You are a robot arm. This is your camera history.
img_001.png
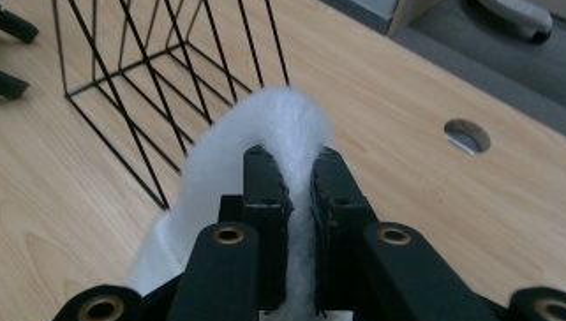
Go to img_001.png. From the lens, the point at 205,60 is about 44.7 centimetres away.
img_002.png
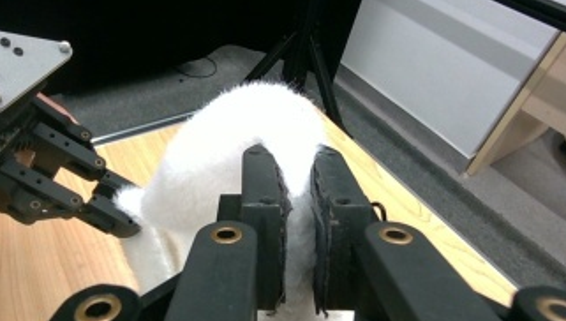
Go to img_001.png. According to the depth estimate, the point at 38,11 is 46.9 centimetres from the camera.
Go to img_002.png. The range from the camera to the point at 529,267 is 123.4 centimetres.
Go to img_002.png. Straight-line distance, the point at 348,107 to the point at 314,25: 41.7 centimetres.
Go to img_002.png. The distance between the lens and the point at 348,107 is 171.4 centimetres.
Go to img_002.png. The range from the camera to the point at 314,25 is 144.5 centimetres.
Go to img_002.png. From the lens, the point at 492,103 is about 133.0 centimetres away.
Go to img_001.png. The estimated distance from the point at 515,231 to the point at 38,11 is 59.6 centimetres.
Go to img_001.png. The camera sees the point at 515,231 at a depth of 35.6 centimetres.
